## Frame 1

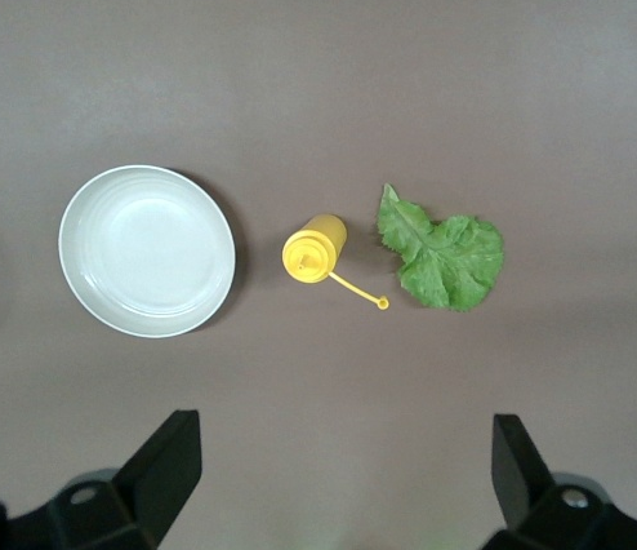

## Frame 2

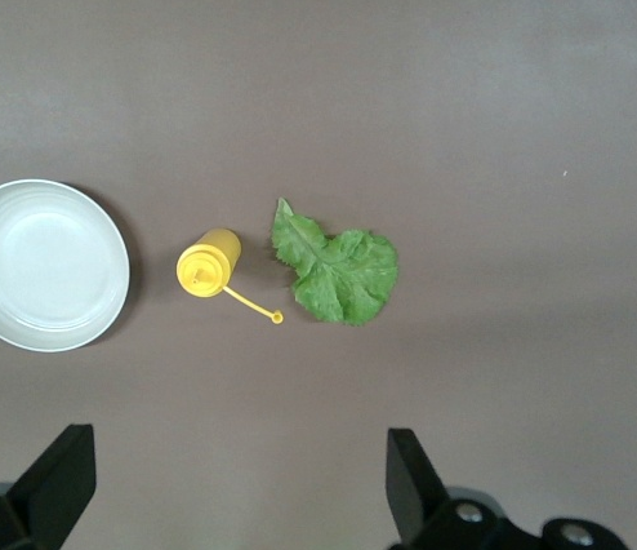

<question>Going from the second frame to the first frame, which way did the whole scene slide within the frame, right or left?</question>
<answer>right</answer>
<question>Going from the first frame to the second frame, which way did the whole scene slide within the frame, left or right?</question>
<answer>left</answer>
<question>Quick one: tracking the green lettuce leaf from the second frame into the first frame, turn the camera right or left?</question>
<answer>right</answer>
